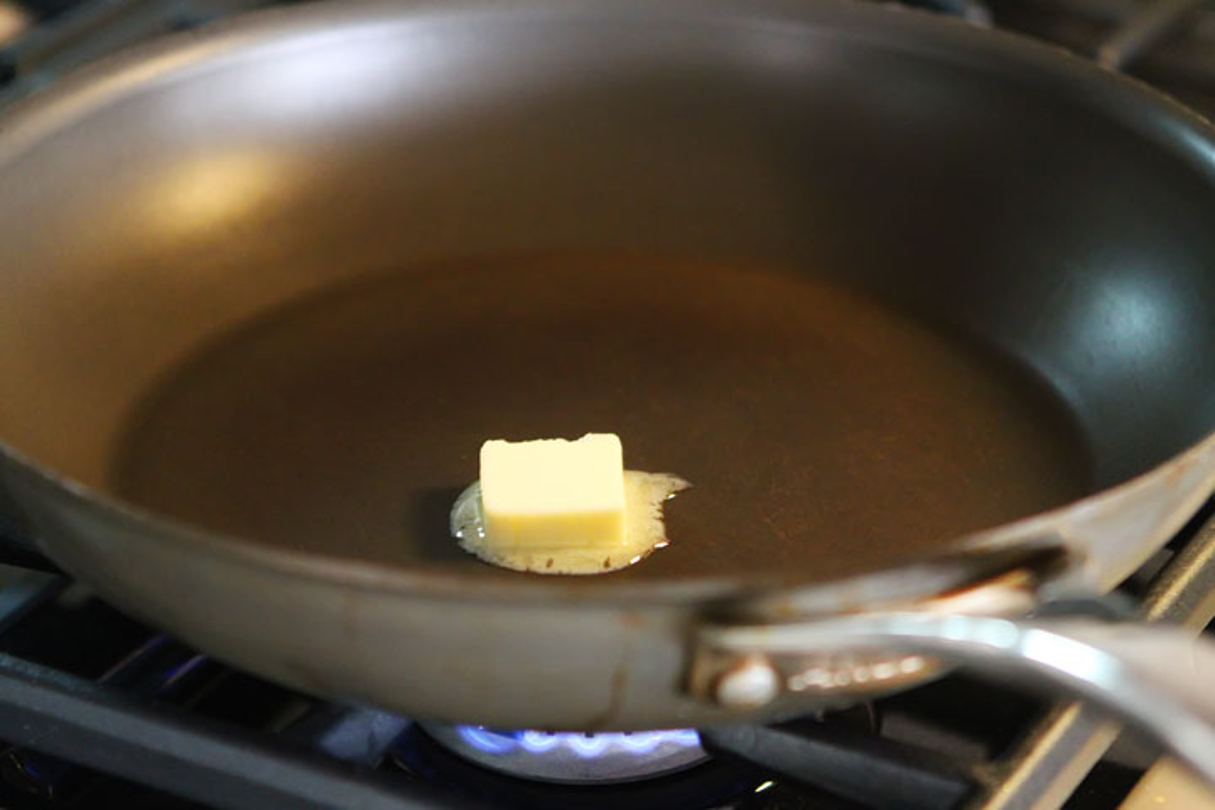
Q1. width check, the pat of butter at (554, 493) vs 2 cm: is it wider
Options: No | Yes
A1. Yes

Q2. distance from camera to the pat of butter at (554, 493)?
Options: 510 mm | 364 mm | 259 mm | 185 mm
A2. 510 mm

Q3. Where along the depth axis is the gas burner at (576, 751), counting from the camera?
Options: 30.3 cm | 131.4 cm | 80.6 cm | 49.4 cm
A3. 49.4 cm

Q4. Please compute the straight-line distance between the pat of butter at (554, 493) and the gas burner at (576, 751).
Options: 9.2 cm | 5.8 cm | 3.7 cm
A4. 5.8 cm

